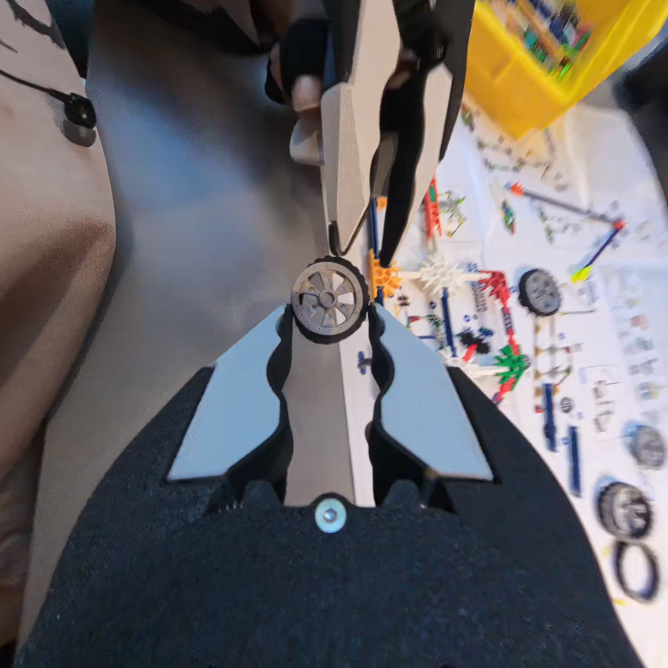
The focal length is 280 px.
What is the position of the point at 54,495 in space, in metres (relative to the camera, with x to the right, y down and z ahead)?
(-0.134, 0.077, 0.134)

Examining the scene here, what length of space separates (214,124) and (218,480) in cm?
23.7

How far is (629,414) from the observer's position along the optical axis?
0.862 feet

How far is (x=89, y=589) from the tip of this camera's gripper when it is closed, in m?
0.127

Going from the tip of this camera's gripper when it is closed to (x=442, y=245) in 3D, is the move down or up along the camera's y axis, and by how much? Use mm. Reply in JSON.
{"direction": "up", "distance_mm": 61}

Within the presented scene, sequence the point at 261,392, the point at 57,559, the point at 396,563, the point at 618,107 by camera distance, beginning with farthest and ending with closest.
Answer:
the point at 618,107 > the point at 57,559 > the point at 261,392 > the point at 396,563

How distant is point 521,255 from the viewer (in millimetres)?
263

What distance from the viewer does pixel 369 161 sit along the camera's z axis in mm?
124

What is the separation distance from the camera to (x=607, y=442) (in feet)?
0.814

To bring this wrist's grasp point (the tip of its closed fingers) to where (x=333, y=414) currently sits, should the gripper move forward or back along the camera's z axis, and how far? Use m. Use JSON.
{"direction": "forward", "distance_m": 0.030}

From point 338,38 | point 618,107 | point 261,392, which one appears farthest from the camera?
point 618,107

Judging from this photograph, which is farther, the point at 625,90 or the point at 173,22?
the point at 625,90

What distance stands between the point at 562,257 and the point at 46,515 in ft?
1.388

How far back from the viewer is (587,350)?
0.866 feet

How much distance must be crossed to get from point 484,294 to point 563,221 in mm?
144

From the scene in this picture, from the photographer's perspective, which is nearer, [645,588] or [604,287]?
[645,588]

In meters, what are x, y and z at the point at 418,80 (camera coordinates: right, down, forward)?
(0.041, -0.124, 0.137)

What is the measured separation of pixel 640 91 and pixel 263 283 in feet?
2.001

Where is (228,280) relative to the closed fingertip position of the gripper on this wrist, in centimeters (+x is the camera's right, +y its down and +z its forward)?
(-6.8, -2.0, 2.8)

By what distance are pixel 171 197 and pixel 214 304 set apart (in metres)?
0.076

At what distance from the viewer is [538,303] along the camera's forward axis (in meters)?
0.251

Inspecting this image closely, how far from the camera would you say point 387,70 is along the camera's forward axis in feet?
0.393

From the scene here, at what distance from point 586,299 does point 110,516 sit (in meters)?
0.374

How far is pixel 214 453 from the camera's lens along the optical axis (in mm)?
66

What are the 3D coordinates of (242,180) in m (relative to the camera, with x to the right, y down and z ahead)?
(-0.065, -0.108, 0.198)

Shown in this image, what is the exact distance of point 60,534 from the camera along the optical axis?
0.132 metres
